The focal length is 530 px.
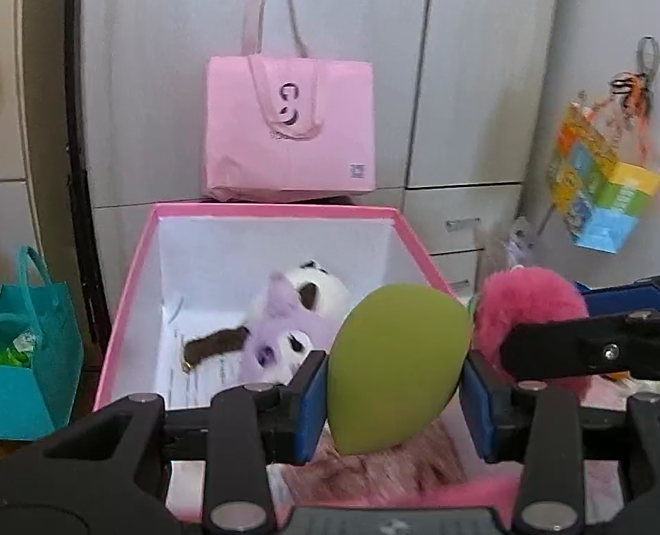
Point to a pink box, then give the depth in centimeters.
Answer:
[271,212], 42.9 centimeters

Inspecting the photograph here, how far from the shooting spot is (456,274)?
4.599 feet

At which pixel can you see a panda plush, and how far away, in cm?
(317,283), 39.8 cm

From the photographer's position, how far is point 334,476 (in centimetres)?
29.1

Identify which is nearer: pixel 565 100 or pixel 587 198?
pixel 587 198

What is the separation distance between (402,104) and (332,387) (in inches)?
41.35

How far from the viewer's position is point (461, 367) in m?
0.145

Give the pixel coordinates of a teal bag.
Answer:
(19,363)

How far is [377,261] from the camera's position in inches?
18.15

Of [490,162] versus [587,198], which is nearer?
[587,198]

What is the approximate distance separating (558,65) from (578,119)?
0.865ft

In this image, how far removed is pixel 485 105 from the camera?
1.169m

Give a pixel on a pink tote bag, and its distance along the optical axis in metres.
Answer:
(289, 127), 0.944 metres

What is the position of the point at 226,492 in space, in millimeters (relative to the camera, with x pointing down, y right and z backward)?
(32, -15, -70)

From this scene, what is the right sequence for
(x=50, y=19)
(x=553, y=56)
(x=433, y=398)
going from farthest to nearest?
(x=553, y=56) → (x=50, y=19) → (x=433, y=398)

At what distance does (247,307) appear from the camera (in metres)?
0.463

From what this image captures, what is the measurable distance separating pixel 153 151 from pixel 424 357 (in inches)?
38.42

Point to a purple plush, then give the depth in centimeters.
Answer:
(282, 341), 35.5 centimeters

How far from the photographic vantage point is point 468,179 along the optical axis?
4.142 ft

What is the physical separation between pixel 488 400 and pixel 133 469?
7.8 centimetres

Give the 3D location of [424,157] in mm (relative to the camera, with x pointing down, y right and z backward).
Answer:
(-254, 215, -1194)

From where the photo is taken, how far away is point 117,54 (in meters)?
0.893
